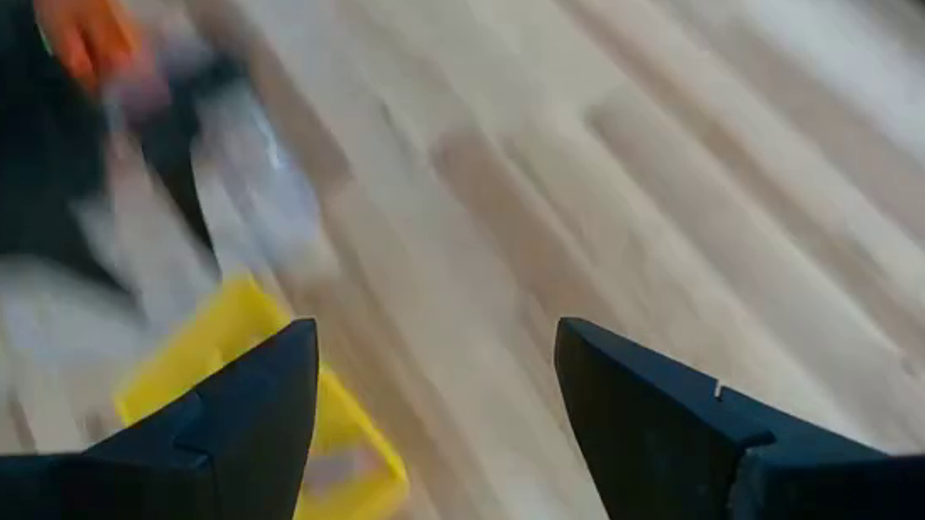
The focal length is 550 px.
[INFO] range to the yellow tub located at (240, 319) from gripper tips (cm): 25.7
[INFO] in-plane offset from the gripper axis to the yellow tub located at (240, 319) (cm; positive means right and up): (-10.9, -10.5)
